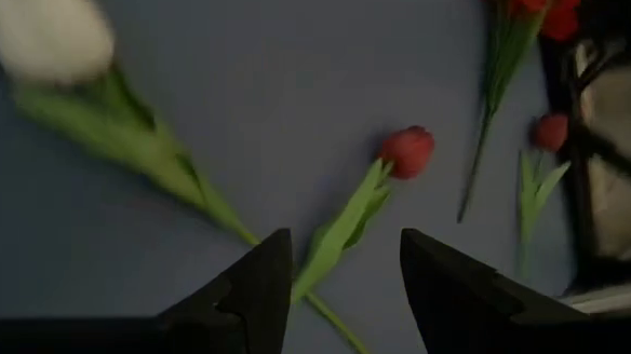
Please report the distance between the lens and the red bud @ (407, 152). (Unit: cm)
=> 23.6 centimetres
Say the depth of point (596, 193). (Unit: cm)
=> 54.7 centimetres
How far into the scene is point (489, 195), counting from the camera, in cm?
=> 38.3 centimetres
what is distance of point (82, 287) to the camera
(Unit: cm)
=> 14.5 centimetres
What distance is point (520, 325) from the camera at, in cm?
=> 5.2 centimetres
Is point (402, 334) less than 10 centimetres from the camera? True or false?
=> False
